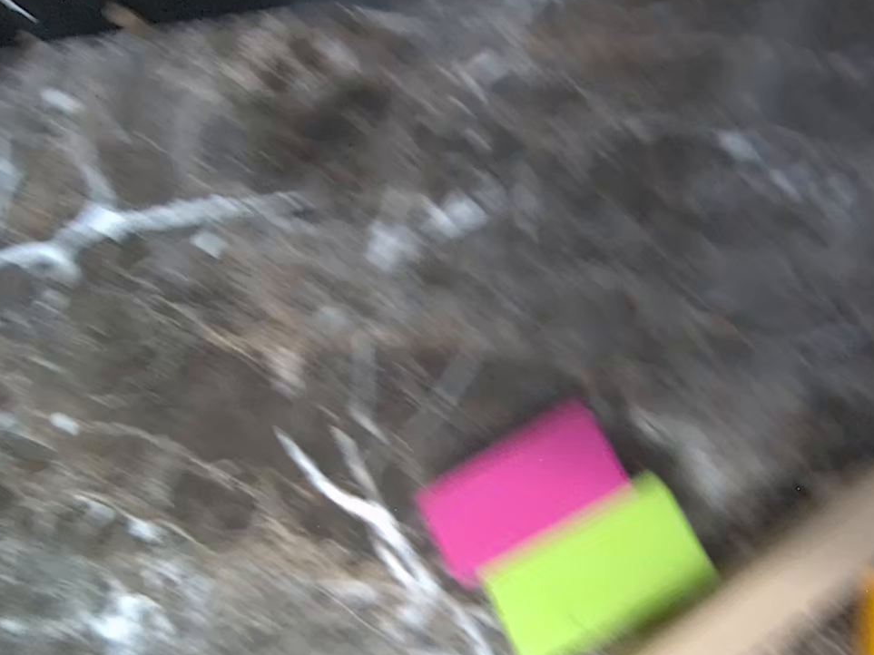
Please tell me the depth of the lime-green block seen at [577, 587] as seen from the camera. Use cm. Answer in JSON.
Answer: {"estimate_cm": 18.1}
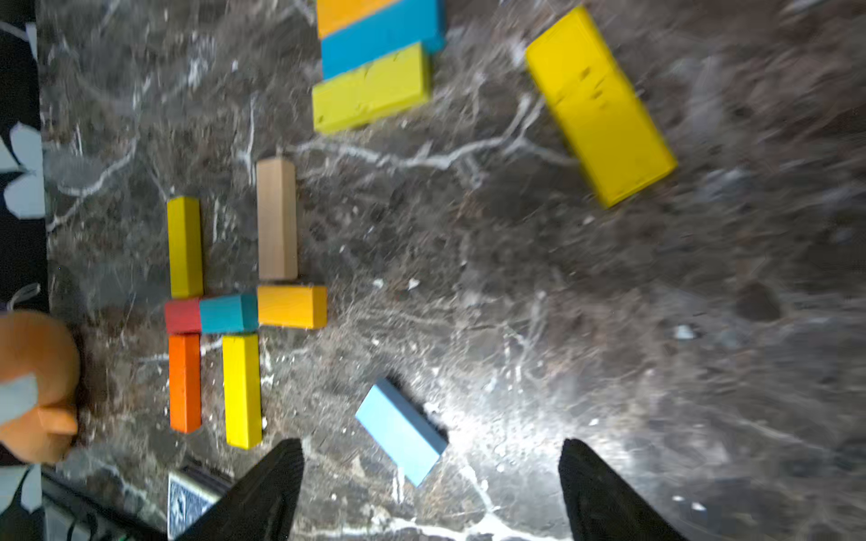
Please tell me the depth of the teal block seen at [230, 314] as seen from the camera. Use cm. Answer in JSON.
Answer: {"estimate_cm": 26.5}
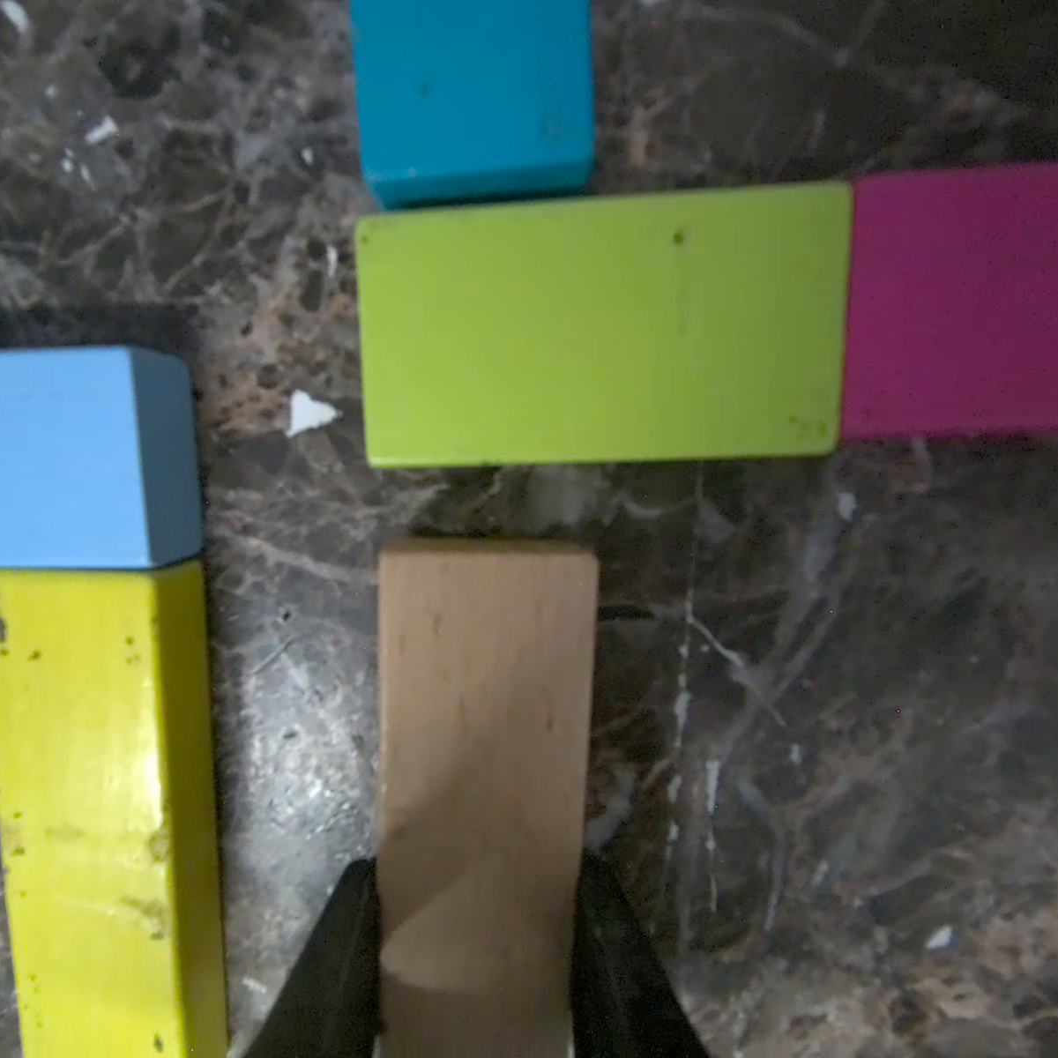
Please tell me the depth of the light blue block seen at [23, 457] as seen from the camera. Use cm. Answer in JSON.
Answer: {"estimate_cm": 8.4}
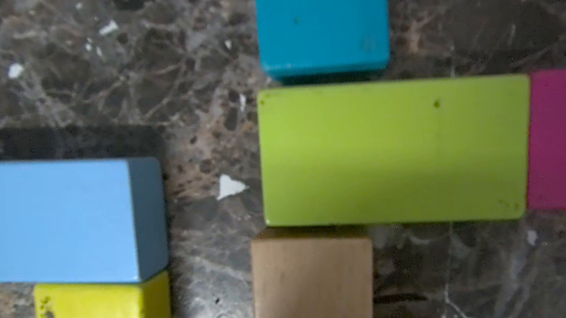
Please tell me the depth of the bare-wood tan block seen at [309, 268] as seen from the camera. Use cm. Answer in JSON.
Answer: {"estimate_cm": 8.6}
